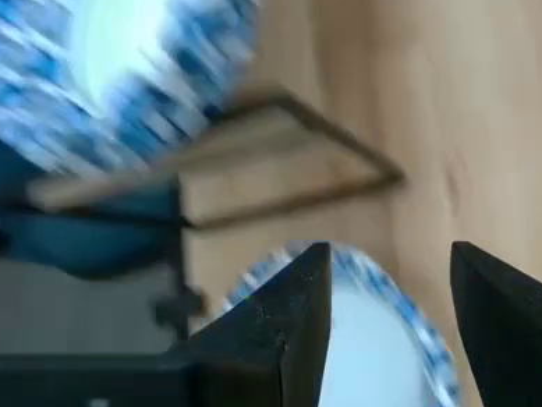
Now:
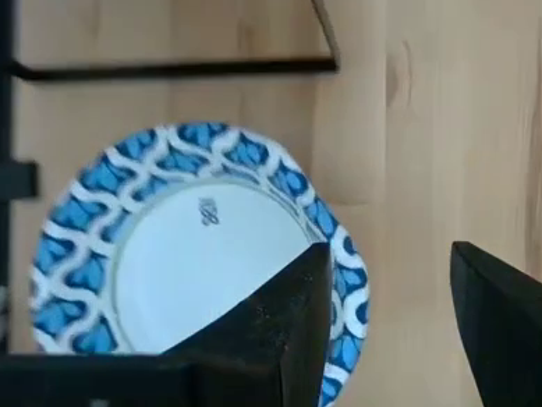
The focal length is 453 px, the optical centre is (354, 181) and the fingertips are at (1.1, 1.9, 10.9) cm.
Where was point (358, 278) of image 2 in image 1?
[443, 359]
